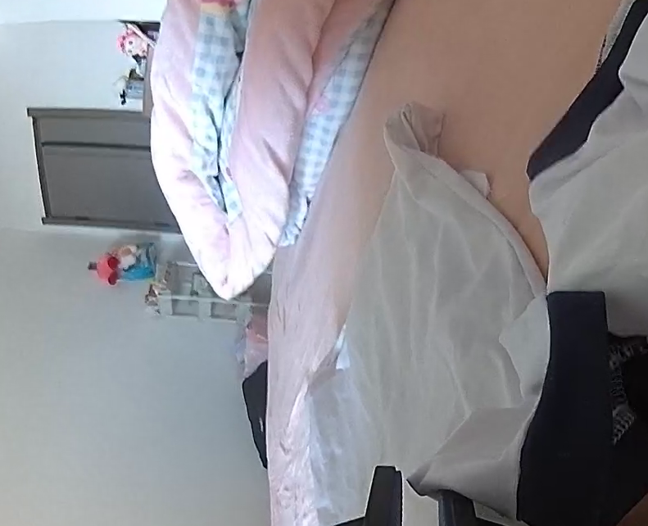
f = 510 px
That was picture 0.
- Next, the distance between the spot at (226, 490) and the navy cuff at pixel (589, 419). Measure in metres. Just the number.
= 2.45
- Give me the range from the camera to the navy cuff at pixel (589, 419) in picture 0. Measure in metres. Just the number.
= 0.09
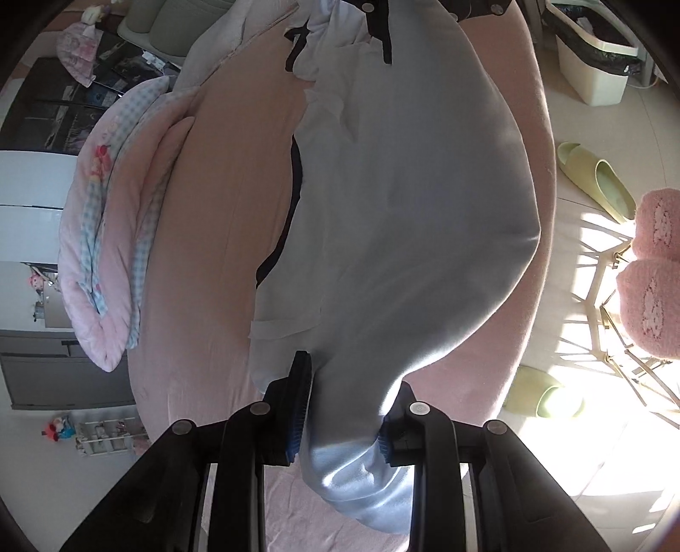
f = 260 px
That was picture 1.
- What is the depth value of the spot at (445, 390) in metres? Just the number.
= 0.16
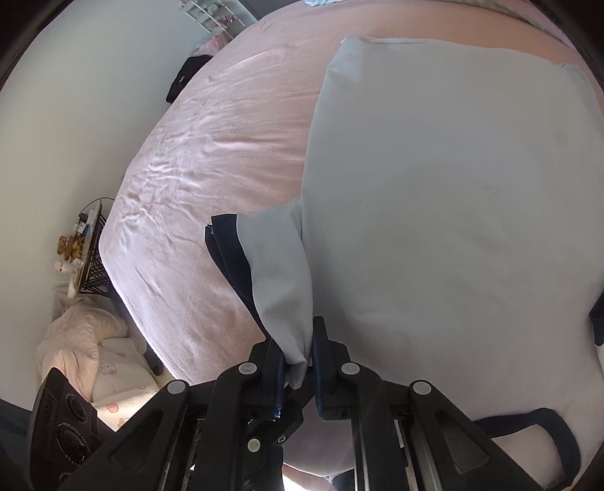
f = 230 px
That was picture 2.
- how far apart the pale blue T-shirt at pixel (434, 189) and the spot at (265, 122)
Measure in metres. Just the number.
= 0.23
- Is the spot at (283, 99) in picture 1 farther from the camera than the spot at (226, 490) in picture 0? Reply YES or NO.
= NO
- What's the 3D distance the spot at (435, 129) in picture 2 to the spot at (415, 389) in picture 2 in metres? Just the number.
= 0.16
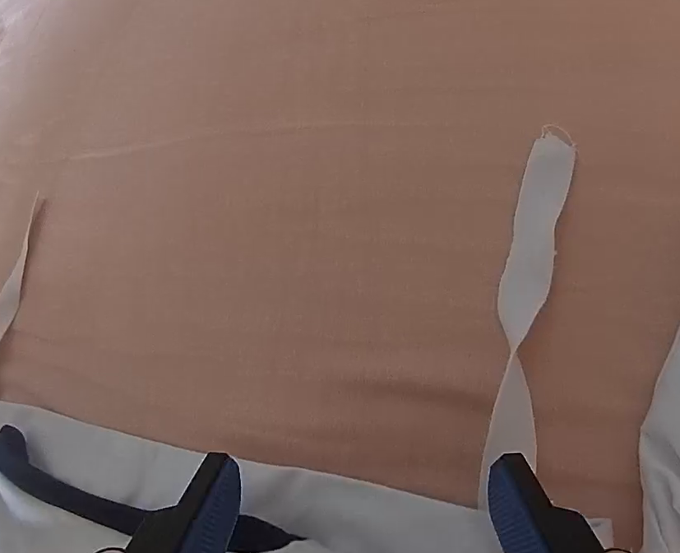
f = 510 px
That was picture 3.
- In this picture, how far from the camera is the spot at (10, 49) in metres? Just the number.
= 0.40
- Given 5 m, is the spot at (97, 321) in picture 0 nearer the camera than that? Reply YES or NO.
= YES
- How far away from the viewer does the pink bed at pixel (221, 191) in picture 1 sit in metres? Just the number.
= 0.37
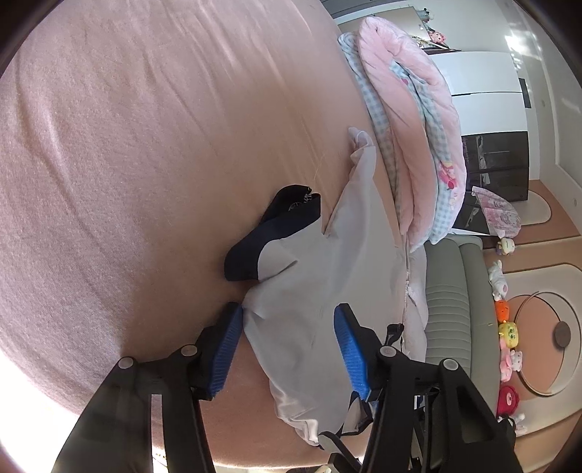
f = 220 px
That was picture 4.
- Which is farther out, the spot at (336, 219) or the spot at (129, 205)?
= spot at (336, 219)
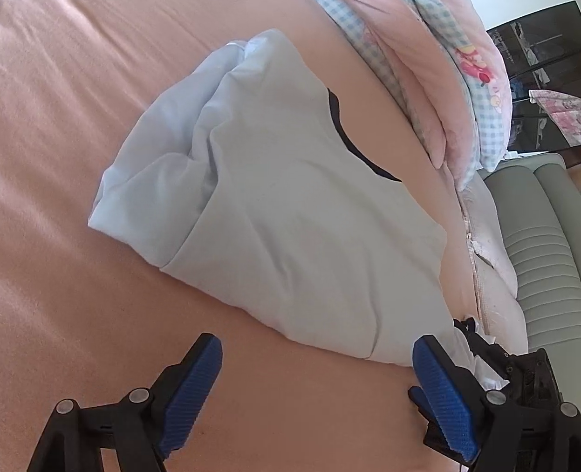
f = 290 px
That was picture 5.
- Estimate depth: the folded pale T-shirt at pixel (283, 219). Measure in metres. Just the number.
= 0.17
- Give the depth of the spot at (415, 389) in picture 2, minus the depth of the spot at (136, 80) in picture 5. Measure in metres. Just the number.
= -0.09
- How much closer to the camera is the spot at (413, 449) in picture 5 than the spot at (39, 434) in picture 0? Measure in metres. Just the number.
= 1.96
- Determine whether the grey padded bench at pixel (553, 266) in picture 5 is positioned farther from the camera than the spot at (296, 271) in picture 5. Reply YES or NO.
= YES
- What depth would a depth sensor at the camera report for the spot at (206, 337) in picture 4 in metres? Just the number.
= 0.08
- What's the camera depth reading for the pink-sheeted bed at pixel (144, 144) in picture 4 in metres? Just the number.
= 0.08
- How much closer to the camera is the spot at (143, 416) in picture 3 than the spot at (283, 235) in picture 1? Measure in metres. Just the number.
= 0.04
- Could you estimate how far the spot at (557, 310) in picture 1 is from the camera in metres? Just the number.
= 0.41
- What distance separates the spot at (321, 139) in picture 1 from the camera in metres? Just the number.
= 0.21
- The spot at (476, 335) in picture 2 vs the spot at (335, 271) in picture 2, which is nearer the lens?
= spot at (476, 335) in picture 2
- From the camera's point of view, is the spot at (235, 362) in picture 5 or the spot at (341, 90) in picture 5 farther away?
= spot at (341, 90) in picture 5
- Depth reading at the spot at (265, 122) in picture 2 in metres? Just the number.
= 0.25
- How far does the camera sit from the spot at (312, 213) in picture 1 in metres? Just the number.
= 0.21
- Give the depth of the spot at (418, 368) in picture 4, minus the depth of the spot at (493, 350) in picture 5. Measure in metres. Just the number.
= -0.10
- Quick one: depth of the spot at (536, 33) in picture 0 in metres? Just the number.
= 0.26
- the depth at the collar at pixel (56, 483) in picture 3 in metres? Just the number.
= 0.19
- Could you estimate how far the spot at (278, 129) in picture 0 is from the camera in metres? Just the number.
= 0.78
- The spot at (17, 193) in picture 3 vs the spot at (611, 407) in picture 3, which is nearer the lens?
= spot at (611, 407) in picture 3
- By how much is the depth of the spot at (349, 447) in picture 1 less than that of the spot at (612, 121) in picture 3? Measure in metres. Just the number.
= 0.08
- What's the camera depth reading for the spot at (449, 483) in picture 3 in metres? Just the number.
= 0.15
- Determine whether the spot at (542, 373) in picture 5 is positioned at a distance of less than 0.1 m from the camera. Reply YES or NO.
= NO
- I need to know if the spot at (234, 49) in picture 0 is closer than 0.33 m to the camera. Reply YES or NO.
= NO
